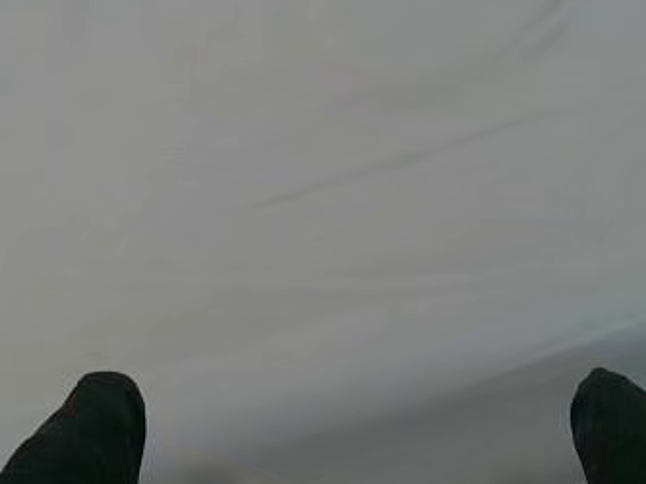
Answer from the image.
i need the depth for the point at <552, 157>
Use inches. 8.3 inches
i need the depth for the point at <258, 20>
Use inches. 10.1 inches
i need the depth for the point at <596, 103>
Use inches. 8.6 inches
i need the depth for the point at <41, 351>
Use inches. 7.7 inches
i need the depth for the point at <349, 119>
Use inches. 8.9 inches
